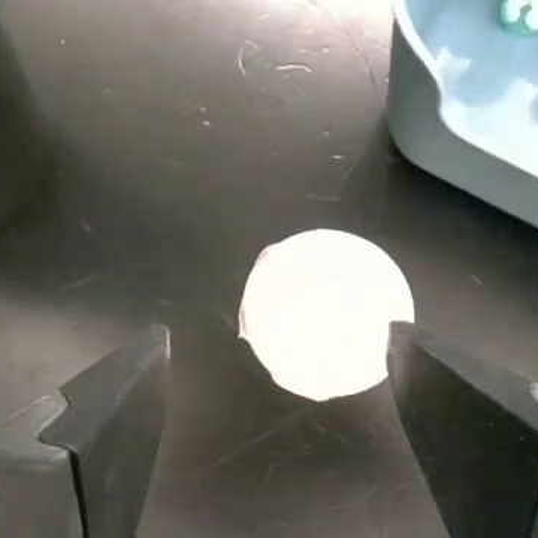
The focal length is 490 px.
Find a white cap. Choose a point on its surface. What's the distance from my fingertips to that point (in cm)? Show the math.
Where the fingertips would meet: pixel (288, 350), depth ≈ 10.9 cm
White cap: pixel (325, 313), depth ≈ 13.0 cm
Forward = object depth − fingertip depth = 13.0 − 10.9 = 2.1 cm
Right of the fingertips ≈ 1.2 cm
Down from the fingertips ≈ -0.6 cm
Total distance = √(forward² + right² + down²) = √(2.1² + 1.2² + (-0.6)²) = 2.5 cm
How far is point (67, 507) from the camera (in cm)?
5.6
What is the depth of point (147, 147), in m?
0.230
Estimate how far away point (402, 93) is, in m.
0.163
